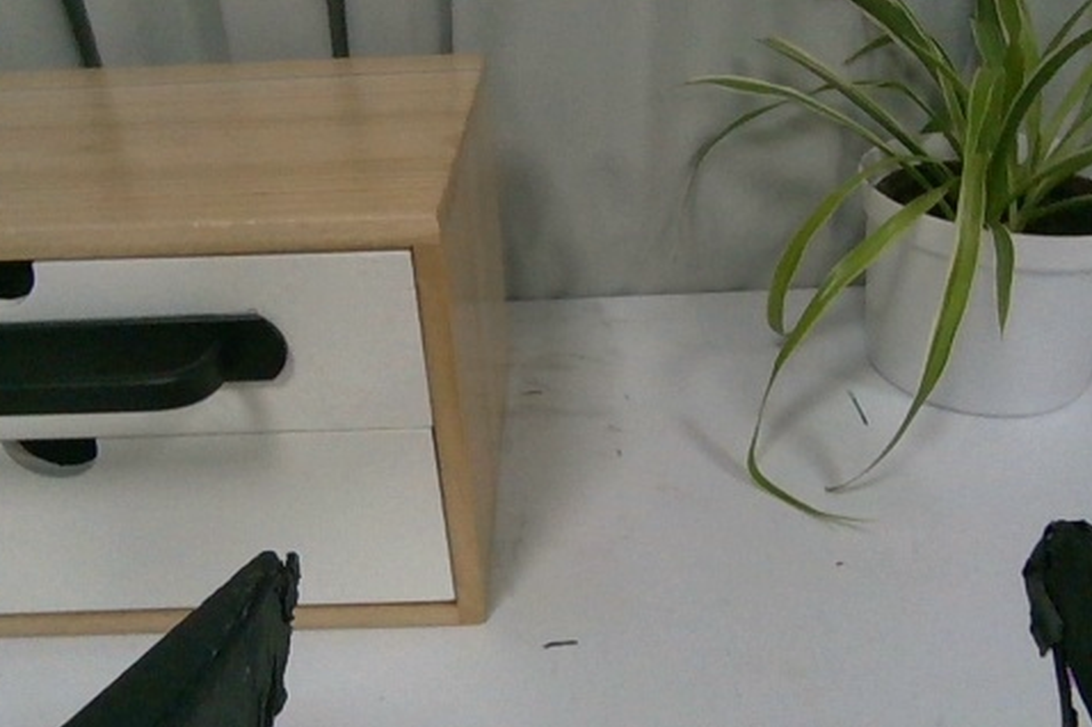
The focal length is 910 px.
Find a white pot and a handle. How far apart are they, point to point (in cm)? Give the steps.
White pot: at (1036, 364), depth ≈ 55.8 cm
Handle: at (126, 364), depth ≈ 34.3 cm
Difference across the image ≈ 45.9 cm
Depth difference = 55.8 − 34.3 = 21.5 cm
Distance = √(difference across the image² + depth difference²) = √(45.9² + 21.5²) = 50.7 cm
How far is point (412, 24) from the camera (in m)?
0.60
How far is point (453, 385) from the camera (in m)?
0.37
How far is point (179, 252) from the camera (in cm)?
33.8
